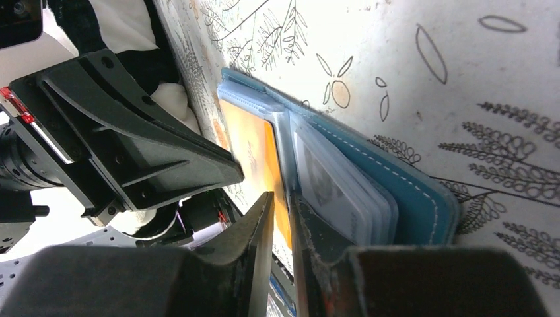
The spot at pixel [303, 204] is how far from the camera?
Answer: about 120 millimeters
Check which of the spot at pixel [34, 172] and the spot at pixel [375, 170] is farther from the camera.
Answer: the spot at pixel [34, 172]
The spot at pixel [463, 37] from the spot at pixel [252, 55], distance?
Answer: about 108 millimeters
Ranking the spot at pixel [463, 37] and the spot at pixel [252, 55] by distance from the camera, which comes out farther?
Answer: the spot at pixel [252, 55]
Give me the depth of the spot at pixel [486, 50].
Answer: about 49 millimeters
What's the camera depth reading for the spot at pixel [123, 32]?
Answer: about 336 millimeters
